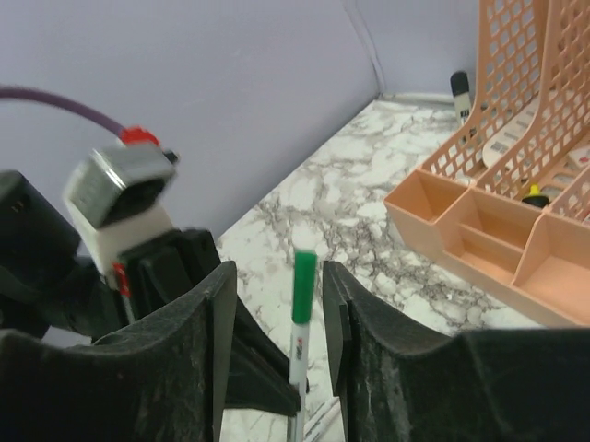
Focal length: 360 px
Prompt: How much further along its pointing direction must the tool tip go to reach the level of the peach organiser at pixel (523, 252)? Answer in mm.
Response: 108 mm

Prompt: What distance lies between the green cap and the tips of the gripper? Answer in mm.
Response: 31 mm

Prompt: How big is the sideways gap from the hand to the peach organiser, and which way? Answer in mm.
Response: 221 mm right

